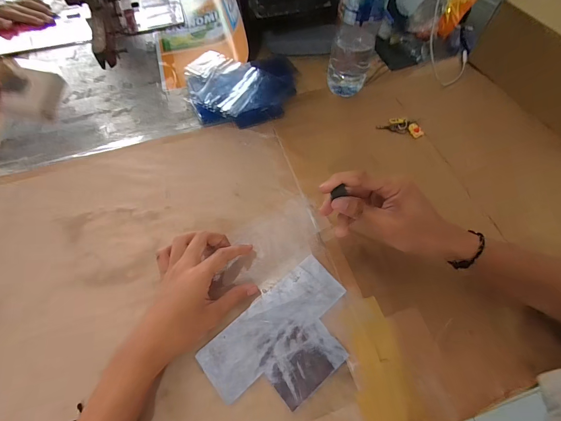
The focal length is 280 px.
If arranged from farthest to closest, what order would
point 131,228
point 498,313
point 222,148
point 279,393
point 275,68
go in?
point 275,68
point 222,148
point 131,228
point 498,313
point 279,393

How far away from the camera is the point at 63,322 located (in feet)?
1.04

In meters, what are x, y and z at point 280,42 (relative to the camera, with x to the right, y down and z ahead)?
(0.000, -0.332, 0.547)

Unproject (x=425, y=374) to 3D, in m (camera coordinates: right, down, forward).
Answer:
(0.153, 0.174, 0.293)

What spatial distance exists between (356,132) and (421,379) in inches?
13.62

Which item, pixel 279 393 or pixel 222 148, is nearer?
pixel 279 393

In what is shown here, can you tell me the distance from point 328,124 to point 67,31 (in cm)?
65.7

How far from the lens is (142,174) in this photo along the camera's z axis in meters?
0.41

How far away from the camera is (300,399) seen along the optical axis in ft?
0.91

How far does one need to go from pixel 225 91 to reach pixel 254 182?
0.531 ft

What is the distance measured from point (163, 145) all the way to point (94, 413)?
1.122 ft

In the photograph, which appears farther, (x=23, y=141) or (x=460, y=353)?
(x=23, y=141)

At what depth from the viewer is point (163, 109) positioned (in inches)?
19.20

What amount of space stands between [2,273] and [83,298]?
0.336 ft

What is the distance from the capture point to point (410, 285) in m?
0.33

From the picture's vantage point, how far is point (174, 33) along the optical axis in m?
0.60

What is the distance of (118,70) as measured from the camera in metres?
0.54

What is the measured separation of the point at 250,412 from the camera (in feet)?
0.90

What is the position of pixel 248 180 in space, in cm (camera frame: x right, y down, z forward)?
(-4.7, -4.3, 39.9)

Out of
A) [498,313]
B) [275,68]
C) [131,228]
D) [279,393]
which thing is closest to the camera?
[279,393]

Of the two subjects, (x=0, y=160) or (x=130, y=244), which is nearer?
(x=130, y=244)

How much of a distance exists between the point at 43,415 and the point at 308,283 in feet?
0.97

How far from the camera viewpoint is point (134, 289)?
12.99 inches
